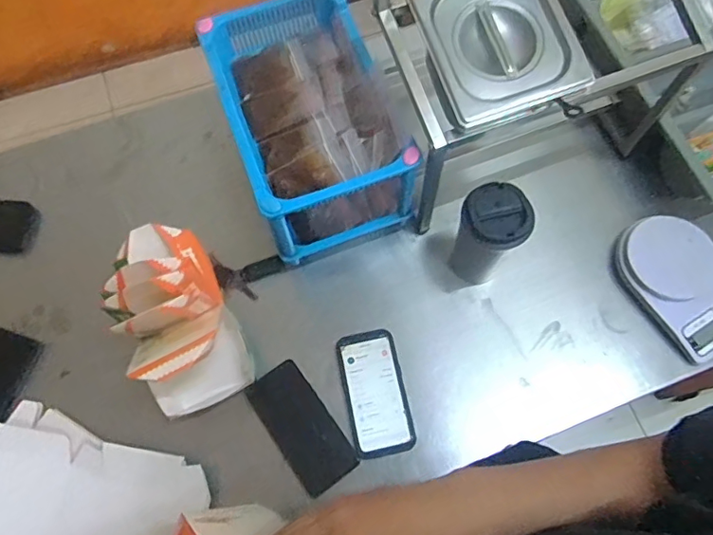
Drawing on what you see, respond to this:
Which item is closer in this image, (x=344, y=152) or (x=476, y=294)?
(x=344, y=152)

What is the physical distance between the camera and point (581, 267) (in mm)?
735

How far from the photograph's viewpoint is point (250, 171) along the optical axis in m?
0.629

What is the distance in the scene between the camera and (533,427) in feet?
2.203

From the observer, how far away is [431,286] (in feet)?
2.468

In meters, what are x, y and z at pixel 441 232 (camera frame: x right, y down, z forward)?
(0.129, -0.053, 0.803)

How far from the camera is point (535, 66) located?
22.82 inches

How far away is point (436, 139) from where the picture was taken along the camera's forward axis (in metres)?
0.581

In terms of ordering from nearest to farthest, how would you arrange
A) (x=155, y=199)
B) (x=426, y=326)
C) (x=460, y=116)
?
(x=460, y=116) < (x=426, y=326) < (x=155, y=199)

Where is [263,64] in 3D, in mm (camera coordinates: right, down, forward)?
(-127, -277, 725)

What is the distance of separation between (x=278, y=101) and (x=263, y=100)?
2.1 centimetres

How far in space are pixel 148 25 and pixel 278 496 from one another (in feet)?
5.289

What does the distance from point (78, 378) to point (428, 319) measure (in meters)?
0.484

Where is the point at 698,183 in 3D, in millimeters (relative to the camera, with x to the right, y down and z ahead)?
(464, -114, 708)

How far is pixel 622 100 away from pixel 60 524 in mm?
931

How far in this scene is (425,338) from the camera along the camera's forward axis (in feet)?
2.396

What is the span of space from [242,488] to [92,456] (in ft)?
0.619

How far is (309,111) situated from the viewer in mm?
691

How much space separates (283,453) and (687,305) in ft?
1.821

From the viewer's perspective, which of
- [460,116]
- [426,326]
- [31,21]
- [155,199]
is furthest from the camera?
[31,21]

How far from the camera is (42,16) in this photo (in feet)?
5.388

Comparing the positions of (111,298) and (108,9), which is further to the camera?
(108,9)

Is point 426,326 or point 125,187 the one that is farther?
point 125,187
